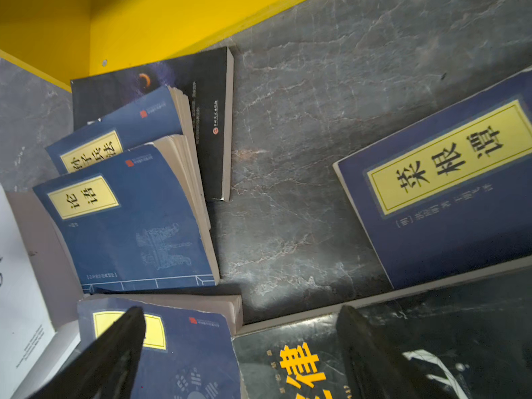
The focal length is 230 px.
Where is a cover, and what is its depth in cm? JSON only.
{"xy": [117, 206], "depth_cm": 22.1}
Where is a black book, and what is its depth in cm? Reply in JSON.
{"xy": [200, 73], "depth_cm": 23.5}
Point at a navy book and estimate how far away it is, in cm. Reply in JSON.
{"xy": [452, 188], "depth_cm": 14.3}
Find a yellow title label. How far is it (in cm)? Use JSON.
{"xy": [499, 137], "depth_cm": 13.6}
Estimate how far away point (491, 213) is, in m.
0.138
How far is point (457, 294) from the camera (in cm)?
12.8
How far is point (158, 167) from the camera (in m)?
0.185
